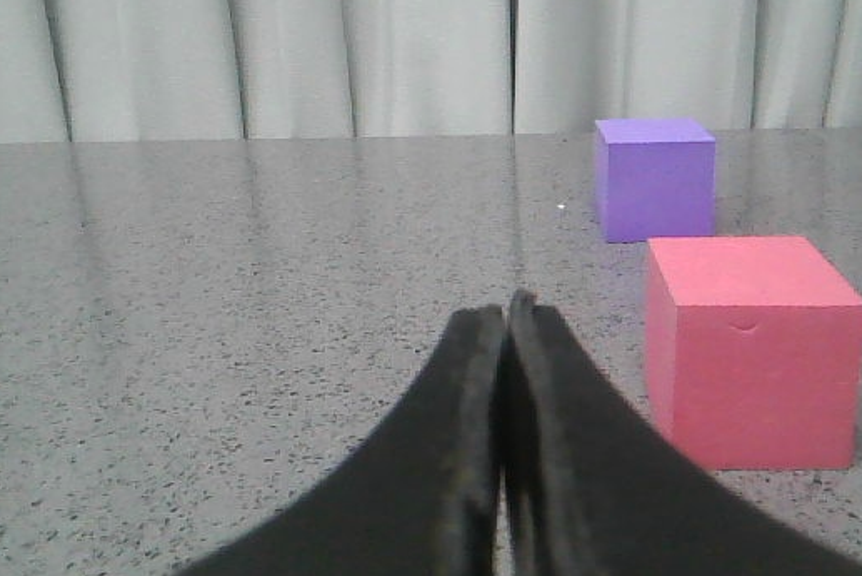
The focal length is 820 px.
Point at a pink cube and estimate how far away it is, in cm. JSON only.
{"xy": [756, 324], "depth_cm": 26.1}
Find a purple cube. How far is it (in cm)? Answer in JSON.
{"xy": [652, 162], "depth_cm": 46.0}
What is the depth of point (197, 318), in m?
0.40
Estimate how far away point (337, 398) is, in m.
0.33
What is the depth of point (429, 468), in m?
0.07
